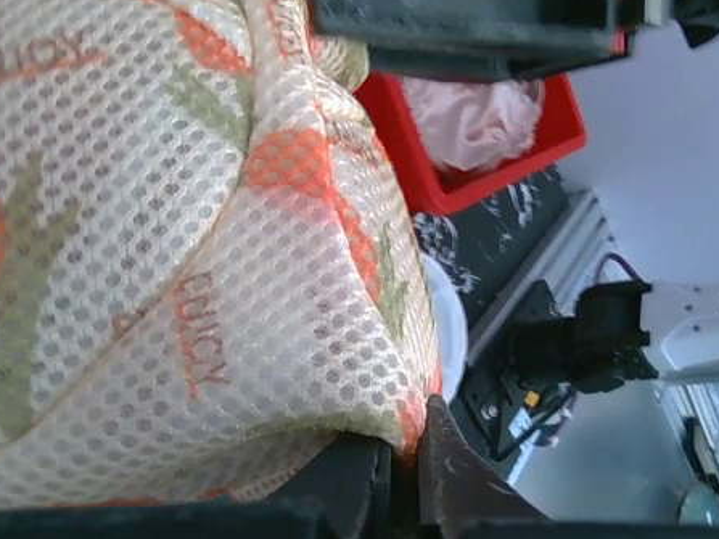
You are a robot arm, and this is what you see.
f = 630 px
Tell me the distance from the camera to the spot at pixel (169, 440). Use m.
0.100
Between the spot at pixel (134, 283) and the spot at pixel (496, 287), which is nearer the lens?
spot at pixel (134, 283)
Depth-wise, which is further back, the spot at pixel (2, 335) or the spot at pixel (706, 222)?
spot at pixel (706, 222)
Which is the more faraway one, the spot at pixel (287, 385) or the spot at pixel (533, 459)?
spot at pixel (533, 459)
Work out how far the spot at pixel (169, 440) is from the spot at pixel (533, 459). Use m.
0.567
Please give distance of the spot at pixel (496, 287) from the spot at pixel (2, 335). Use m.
0.558
